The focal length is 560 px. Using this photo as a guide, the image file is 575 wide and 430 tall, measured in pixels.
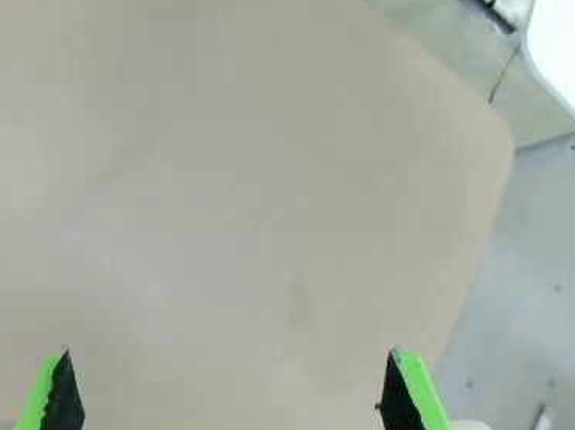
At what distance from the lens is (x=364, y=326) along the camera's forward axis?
0.56 metres

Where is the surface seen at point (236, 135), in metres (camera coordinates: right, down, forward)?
(-0.047, -0.075, 0.528)

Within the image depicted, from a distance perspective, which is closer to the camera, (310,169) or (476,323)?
(310,169)

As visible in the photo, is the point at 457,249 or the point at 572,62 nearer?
the point at 457,249

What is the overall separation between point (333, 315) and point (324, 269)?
4.7 cm

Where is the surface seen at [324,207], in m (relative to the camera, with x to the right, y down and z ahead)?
(0.036, -0.008, 0.557)

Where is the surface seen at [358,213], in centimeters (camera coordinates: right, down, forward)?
(7.2, -0.1, 57.1)

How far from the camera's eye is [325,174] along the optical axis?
1.839ft

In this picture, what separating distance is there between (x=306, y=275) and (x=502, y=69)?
1627mm

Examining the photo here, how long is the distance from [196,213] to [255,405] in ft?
0.62

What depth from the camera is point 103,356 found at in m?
0.46

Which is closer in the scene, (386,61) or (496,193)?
(386,61)

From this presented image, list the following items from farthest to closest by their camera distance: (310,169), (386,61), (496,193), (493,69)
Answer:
(493,69), (496,193), (386,61), (310,169)

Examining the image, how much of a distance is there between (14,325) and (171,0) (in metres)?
0.34

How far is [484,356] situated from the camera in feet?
5.41

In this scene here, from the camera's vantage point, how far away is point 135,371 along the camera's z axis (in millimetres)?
468

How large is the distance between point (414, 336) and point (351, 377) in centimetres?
8.5

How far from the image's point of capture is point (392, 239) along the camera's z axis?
1.917 feet

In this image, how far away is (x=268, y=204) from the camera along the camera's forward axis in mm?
533

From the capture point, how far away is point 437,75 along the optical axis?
0.64 meters

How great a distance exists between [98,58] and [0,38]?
0.09m

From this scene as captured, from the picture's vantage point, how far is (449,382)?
158.7 cm

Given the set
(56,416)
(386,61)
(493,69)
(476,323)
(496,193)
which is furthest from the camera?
(493,69)
